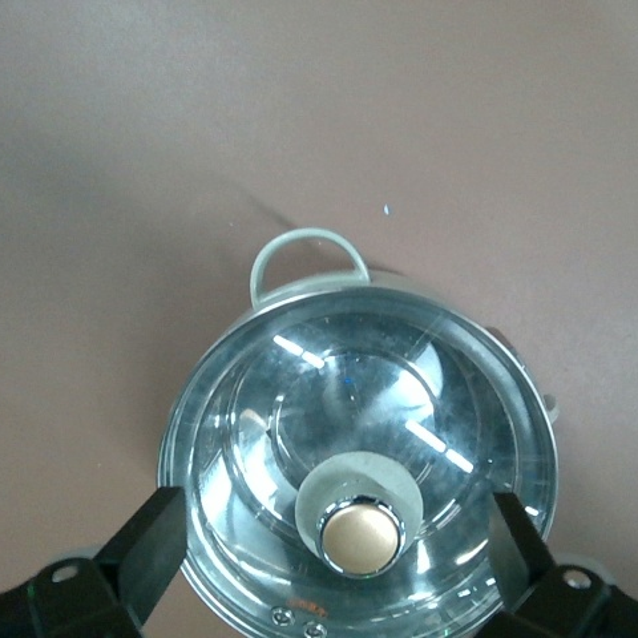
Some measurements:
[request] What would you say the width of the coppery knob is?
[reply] 0.039 m.
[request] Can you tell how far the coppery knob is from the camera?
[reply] 0.249 m.
